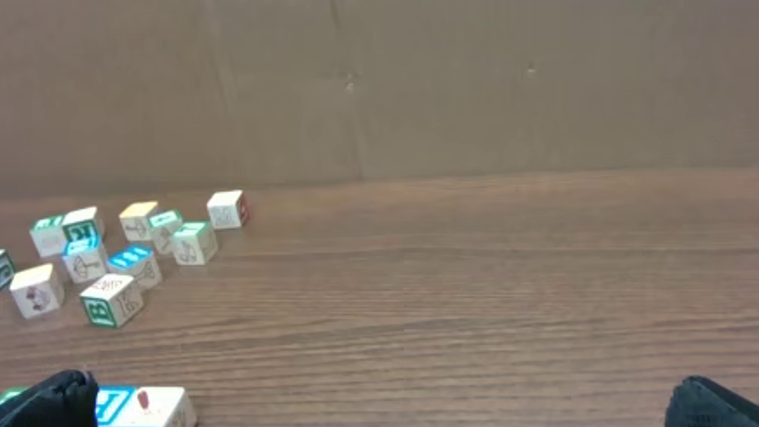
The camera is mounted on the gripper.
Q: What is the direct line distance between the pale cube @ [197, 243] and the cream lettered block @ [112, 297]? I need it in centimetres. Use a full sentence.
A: The straight-line distance between the pale cube @ [197, 243] and the cream lettered block @ [112, 297] is 9.4 cm.
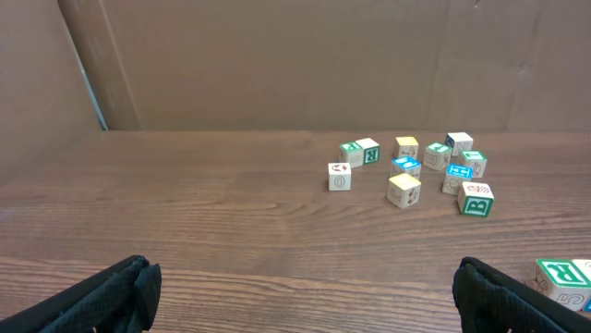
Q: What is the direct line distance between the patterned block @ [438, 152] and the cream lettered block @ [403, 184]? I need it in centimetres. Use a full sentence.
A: The straight-line distance between the patterned block @ [438, 152] and the cream lettered block @ [403, 184] is 11.7 cm.
